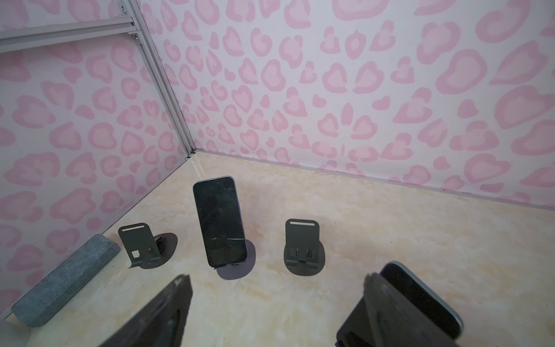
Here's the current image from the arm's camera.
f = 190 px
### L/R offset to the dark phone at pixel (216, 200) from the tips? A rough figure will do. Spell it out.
Left: four inches.

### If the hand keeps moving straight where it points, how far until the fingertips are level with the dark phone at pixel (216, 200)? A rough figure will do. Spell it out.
Nine inches.

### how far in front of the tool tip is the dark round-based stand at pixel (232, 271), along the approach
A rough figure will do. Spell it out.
Eight inches.

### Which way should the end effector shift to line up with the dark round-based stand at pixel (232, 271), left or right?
Left.

